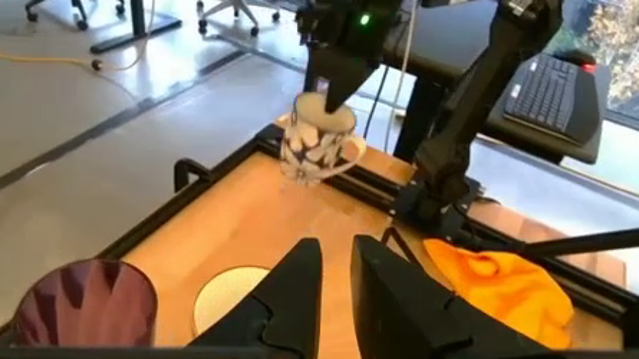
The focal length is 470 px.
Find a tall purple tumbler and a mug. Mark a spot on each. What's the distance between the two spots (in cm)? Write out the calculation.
Tall purple tumbler: pixel (89, 306), depth ≈ 34.2 cm
Mug: pixel (319, 134), depth ≈ 57.9 cm
Offset across the image ≈ 23.9 cm
Depth offset = 57.9 - 34.2 = 23.7 cm
Total distance = √(offset across the image² + depth offset²) = √(23.9² + 23.7²) = 33.7 cm
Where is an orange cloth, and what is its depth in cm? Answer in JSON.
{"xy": [504, 285], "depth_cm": 72.7}
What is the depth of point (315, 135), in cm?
58.1
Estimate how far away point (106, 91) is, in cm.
265.0
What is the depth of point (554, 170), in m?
2.57
